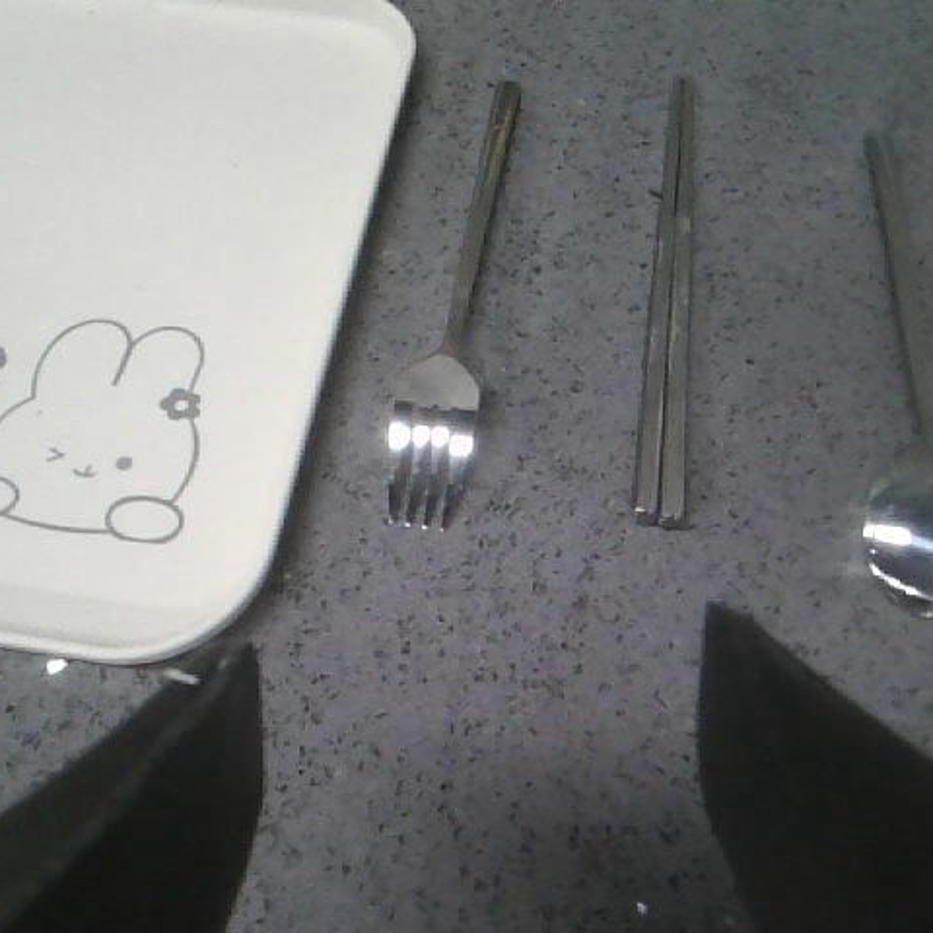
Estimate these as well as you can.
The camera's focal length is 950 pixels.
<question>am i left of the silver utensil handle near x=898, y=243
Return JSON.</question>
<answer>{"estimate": true}</answer>
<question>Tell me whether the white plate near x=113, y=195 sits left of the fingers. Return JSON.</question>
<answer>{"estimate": true}</answer>
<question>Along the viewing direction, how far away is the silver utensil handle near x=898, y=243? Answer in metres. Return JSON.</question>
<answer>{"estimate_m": 0.317}</answer>
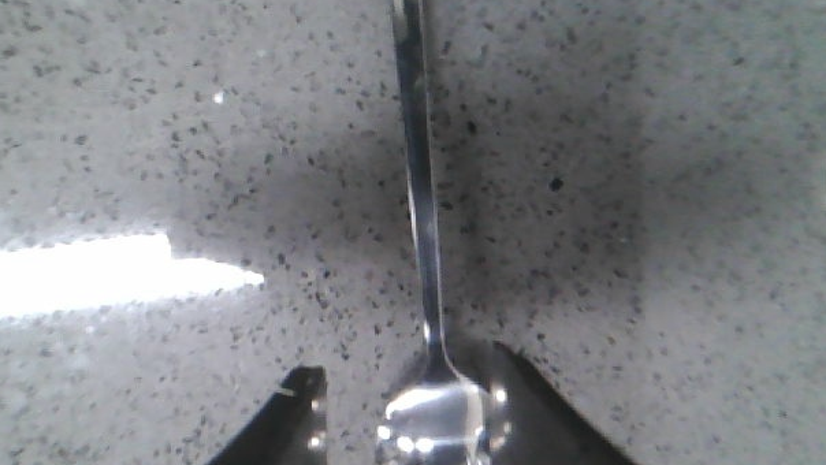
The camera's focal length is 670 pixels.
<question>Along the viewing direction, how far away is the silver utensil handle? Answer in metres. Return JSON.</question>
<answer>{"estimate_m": 0.164}</answer>
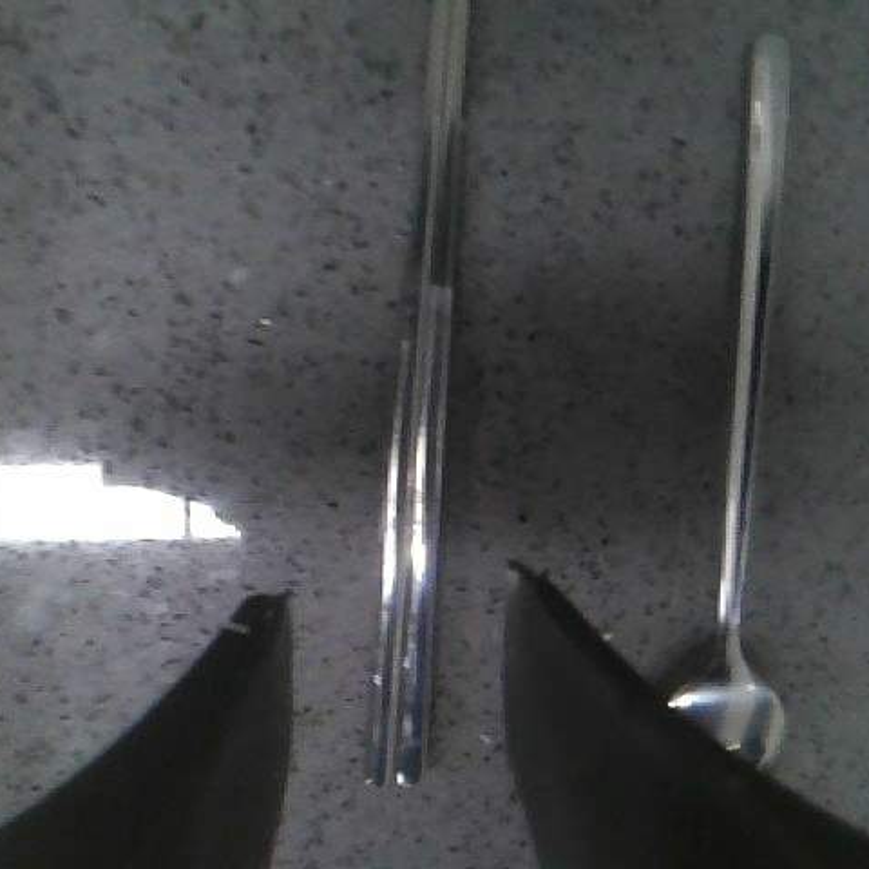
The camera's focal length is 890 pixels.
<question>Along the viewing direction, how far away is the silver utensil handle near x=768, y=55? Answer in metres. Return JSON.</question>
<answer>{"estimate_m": 0.197}</answer>
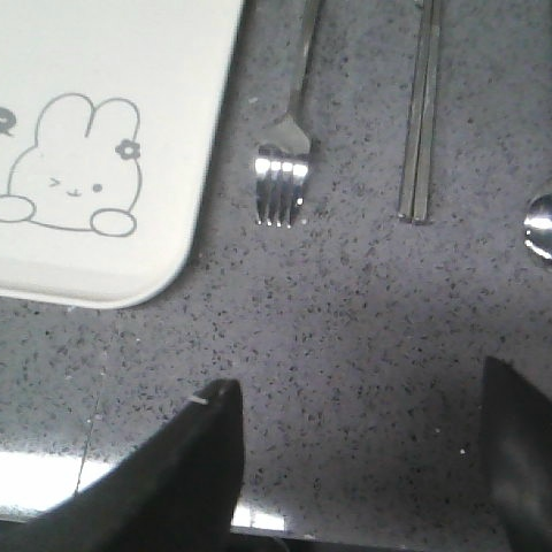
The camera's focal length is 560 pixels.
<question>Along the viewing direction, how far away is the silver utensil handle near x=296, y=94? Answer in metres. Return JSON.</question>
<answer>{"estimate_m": 0.287}</answer>
